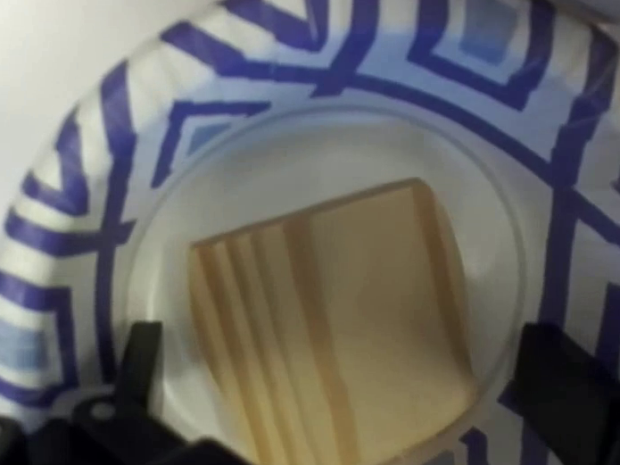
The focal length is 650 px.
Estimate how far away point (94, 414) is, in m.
0.113
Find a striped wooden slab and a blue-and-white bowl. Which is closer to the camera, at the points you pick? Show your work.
Striped wooden slab: at (334, 322), depth ≈ 15.4 cm
Blue-and-white bowl: at (619, 251), depth ≈ 12.9 cm
Compare the depths: 12.9 < 15.4
Closer: blue-and-white bowl
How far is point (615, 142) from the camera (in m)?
0.116
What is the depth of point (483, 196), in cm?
14.8
